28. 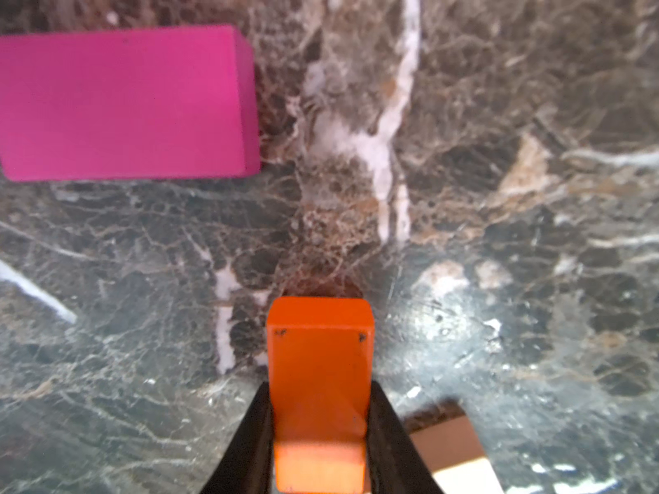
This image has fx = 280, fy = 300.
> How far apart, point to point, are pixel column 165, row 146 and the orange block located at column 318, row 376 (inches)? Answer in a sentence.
It comes to 3 inches.
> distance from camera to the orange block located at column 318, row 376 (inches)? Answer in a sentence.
Its depth is about 3 inches.
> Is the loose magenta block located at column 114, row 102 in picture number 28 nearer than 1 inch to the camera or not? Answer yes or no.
No
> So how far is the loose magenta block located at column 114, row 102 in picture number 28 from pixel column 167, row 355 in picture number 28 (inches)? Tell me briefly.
Roughly 3 inches in a straight line.
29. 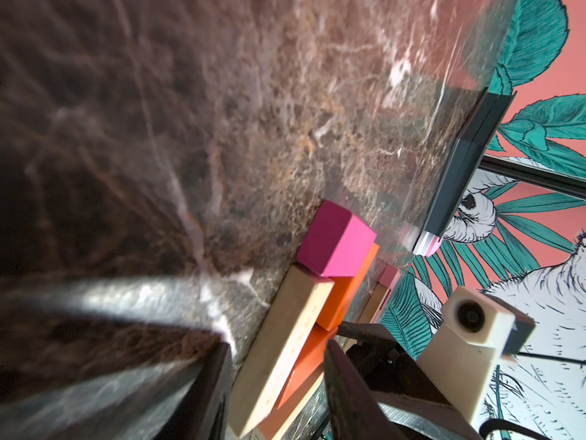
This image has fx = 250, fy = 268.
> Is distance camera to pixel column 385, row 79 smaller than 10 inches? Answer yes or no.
Yes
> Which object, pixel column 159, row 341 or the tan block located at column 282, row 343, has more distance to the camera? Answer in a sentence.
The tan block located at column 282, row 343 is further.
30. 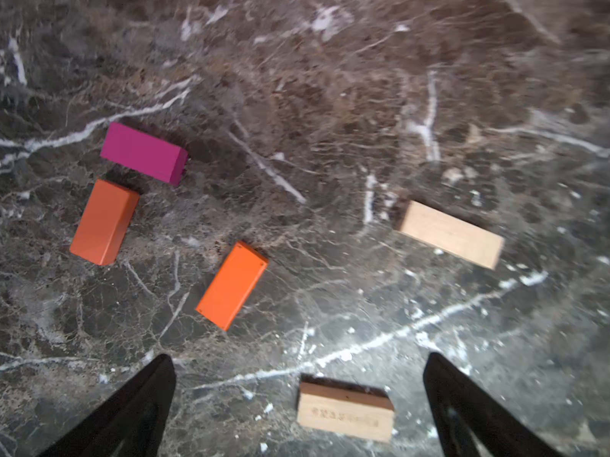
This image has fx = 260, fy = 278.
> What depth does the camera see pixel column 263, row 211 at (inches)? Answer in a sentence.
It's 8 inches away.
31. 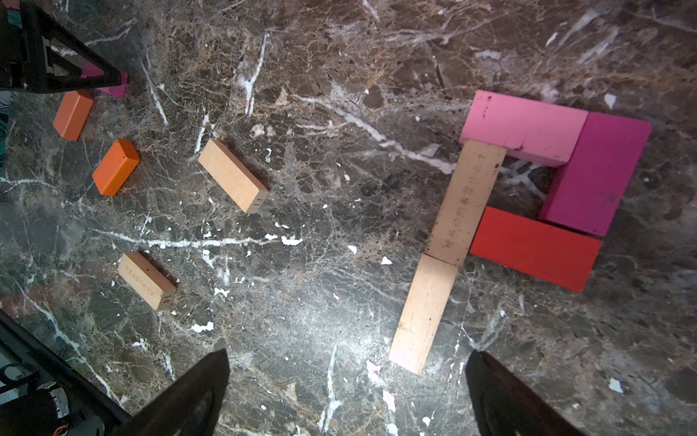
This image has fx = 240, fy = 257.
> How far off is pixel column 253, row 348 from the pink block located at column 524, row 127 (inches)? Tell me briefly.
Looks like 11 inches.
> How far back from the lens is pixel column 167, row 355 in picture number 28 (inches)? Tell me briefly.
4 inches, roughly.
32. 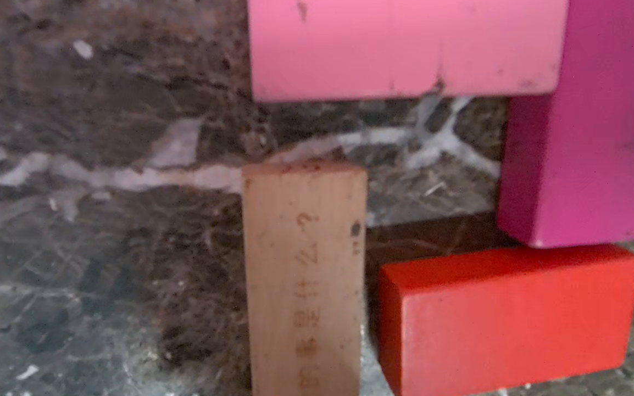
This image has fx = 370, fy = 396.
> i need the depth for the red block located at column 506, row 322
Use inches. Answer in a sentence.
I'd say 3 inches.
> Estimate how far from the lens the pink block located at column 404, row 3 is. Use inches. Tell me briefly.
Depth: 3 inches.
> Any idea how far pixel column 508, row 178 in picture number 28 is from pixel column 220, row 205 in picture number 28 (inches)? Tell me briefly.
Just about 3 inches.
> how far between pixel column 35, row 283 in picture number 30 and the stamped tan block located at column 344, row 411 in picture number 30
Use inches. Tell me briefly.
Close to 11 inches.
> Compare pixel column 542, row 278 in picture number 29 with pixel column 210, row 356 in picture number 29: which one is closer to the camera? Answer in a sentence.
Pixel column 210, row 356 in picture number 29 is closer to the camera.
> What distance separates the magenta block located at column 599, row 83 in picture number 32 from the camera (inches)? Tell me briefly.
3 inches from the camera.
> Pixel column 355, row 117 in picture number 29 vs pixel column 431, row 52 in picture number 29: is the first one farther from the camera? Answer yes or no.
No
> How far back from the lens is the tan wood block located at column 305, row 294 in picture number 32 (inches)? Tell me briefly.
Roughly 3 inches from the viewpoint.
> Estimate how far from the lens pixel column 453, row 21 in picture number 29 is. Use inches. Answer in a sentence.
Its depth is about 6 inches.
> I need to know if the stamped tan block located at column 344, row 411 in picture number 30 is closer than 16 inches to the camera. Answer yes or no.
Yes
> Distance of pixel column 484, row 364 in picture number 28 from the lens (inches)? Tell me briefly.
About 4 inches.
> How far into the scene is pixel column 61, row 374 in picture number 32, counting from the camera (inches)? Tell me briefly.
3 inches.
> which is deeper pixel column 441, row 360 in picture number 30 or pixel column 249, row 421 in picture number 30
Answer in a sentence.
Pixel column 249, row 421 in picture number 30 is more distant.
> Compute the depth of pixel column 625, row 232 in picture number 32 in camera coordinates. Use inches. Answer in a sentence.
The depth is 3 inches.
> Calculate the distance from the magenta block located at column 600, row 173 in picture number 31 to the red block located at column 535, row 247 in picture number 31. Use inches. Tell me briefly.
Somewhere around 2 inches.
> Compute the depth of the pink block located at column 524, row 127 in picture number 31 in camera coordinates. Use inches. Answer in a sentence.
The pink block located at column 524, row 127 in picture number 31 sits about 6 inches away.
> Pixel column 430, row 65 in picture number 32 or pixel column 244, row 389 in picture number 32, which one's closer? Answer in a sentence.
The nearer one is pixel column 430, row 65 in picture number 32.
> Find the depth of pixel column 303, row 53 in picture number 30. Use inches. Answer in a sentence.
It's roughly 8 inches from the lens.
